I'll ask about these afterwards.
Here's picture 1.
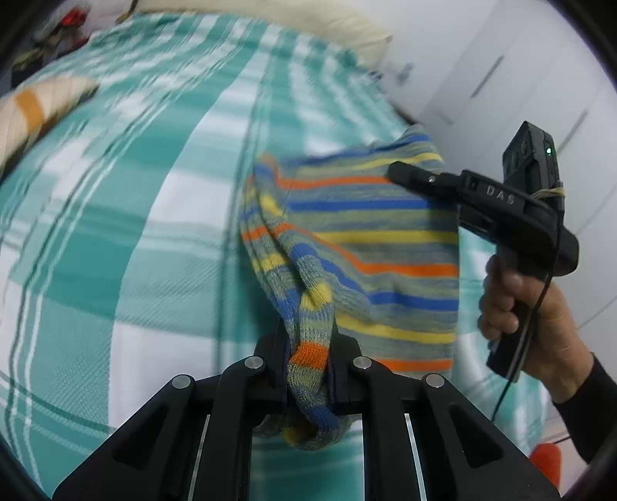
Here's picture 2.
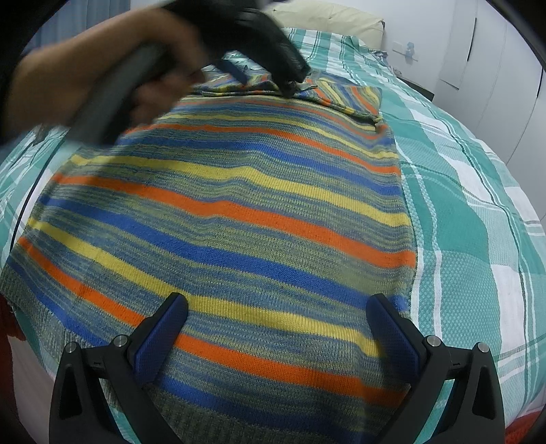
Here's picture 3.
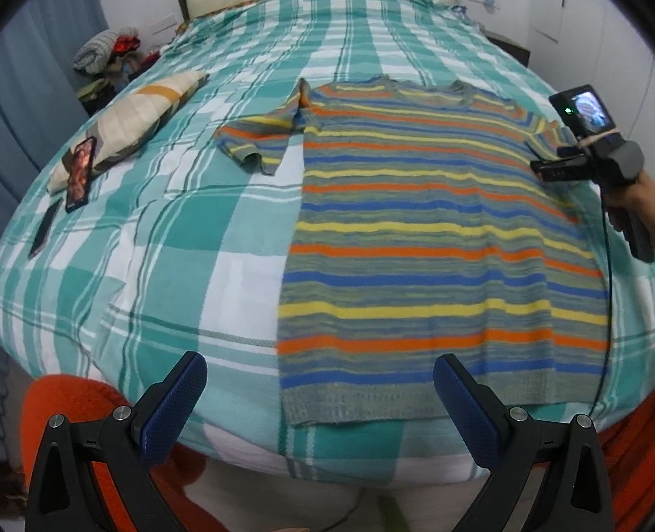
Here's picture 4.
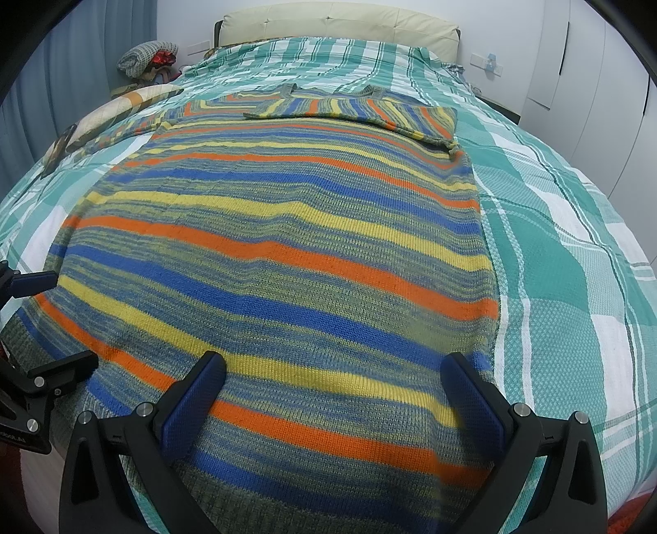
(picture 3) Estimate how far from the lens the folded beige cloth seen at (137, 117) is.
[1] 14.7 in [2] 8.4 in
1
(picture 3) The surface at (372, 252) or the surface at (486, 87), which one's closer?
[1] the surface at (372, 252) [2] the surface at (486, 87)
1
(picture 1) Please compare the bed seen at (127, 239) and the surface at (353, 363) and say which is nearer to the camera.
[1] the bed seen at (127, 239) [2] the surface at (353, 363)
2
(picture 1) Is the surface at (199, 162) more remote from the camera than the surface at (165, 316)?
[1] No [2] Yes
2
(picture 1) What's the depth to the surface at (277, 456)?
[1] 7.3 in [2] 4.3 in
2
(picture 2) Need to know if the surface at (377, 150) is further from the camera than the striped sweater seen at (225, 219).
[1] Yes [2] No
1
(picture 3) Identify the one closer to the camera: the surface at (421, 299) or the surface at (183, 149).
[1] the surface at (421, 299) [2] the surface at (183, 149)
1
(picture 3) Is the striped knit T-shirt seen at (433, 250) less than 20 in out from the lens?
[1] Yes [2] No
1
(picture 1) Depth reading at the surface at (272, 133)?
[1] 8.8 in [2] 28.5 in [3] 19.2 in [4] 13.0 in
4
